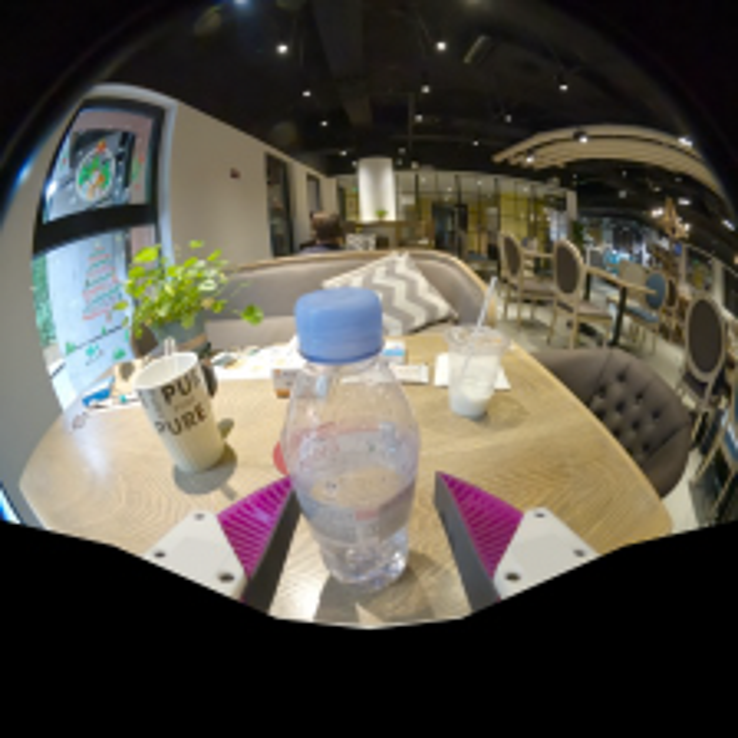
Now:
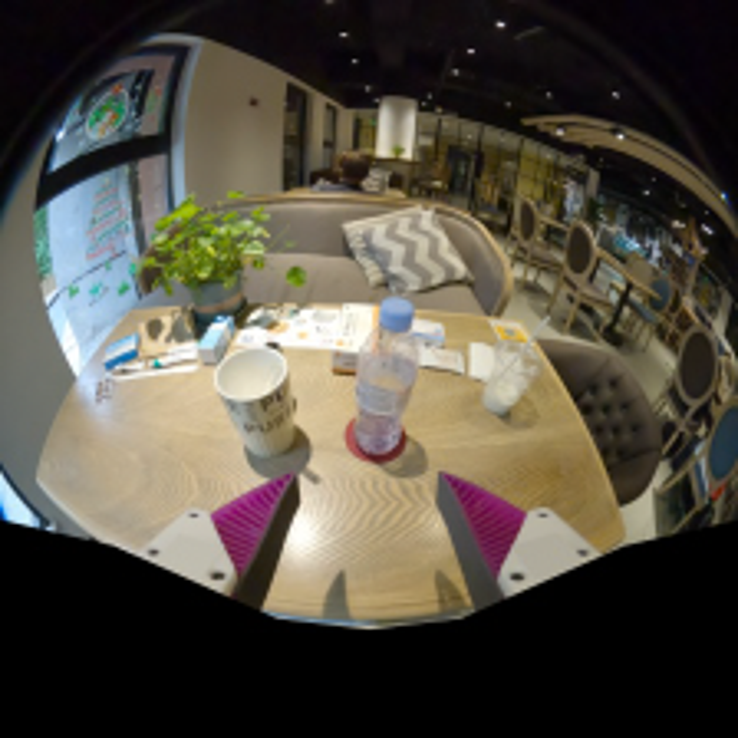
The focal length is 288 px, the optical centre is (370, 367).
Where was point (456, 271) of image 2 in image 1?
[438, 310]
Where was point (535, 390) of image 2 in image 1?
[520, 388]
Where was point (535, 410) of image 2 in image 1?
[521, 407]
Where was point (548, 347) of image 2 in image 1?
[543, 357]
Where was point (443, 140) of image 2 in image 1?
[423, 196]
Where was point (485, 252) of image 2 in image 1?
[465, 284]
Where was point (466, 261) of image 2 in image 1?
[448, 300]
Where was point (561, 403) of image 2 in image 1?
[556, 396]
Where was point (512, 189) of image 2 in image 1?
[496, 233]
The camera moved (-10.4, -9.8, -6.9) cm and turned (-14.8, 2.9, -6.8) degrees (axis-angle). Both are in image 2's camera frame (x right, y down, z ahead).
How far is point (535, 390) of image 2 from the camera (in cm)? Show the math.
Match in image 1: (520, 388)
Lens distortion: too large to triangulate
Depth: about 51.4 cm
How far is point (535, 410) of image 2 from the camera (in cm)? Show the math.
Match in image 1: (521, 407)
Lens distortion: too large to triangulate
Depth: about 47.5 cm
